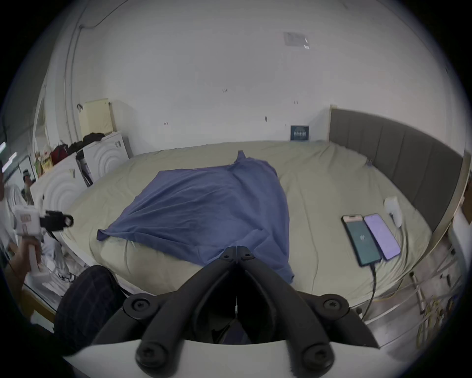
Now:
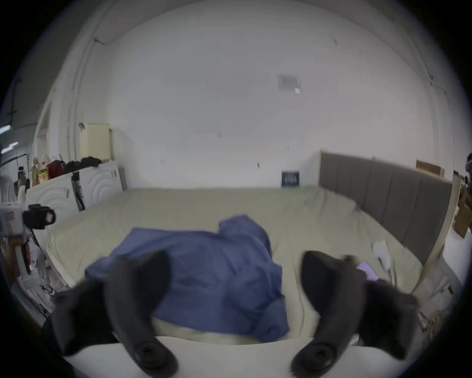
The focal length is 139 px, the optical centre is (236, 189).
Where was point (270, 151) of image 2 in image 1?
[277, 104]
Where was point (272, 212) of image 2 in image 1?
[281, 161]
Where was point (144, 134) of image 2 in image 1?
[145, 99]
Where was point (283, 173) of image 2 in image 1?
[292, 127]
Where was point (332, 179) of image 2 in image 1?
[343, 135]
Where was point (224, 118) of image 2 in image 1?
[227, 73]
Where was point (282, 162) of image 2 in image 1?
[291, 116]
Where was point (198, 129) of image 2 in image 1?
[201, 86]
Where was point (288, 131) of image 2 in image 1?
[296, 85]
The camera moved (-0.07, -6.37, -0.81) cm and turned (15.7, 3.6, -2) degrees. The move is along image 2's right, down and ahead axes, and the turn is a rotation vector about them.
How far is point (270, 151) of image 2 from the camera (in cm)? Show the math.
In image 1: (277, 104)
Lens distortion: too large to triangulate
Estimated depth ≈ 124.7 cm
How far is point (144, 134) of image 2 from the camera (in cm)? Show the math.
In image 1: (145, 99)
Lens distortion: too large to triangulate
Estimated depth ≈ 126.5 cm
